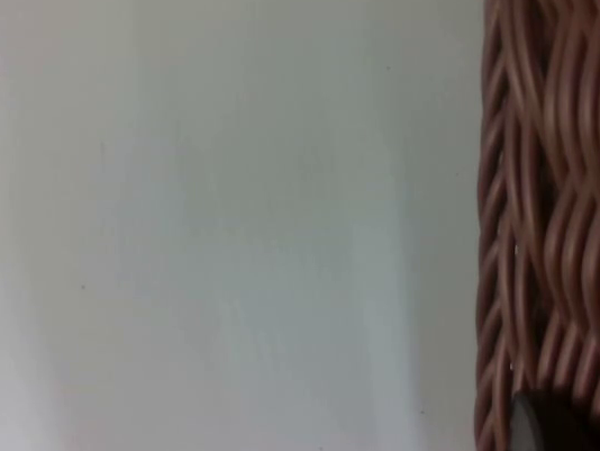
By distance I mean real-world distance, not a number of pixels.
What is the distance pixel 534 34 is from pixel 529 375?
7.0 centimetres

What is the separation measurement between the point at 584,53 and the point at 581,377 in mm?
59

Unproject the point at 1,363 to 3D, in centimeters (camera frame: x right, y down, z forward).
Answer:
(-8.3, 3.9, 19.4)

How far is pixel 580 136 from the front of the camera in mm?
128

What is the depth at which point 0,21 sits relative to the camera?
0.616 ft

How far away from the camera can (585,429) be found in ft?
0.40

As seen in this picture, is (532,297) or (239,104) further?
(239,104)

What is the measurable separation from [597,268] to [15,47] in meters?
0.15

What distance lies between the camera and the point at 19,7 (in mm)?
189

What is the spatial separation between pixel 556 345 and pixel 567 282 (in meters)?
0.01

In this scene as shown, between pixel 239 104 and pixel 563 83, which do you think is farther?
pixel 239 104

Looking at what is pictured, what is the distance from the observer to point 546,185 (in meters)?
0.14

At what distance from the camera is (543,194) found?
140mm

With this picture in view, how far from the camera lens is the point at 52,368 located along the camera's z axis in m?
0.20

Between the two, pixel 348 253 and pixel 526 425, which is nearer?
pixel 526 425

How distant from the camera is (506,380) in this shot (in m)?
0.15

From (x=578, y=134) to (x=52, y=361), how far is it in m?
0.15

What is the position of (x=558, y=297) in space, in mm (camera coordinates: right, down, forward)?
(50, 14, 133)

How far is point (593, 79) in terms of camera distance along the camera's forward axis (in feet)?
0.41

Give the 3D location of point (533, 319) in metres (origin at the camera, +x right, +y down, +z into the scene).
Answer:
(0.049, 0.020, 0.143)

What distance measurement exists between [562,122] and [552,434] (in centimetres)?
5.8
